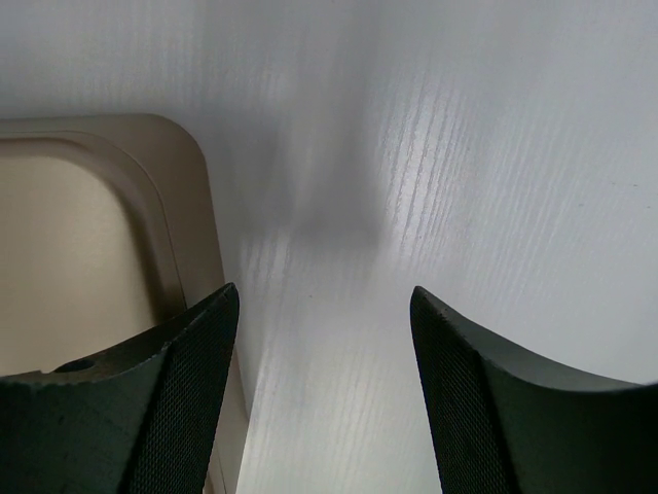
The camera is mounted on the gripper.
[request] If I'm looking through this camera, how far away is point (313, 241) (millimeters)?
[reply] 179 mm
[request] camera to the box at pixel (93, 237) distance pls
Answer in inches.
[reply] 4.1 in
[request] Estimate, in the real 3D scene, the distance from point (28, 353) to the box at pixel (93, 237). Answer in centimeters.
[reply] 4.6 cm
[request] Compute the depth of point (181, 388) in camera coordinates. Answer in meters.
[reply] 0.093 m
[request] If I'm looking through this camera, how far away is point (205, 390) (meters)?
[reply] 0.110 m
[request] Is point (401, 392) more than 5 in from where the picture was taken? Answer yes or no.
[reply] Yes
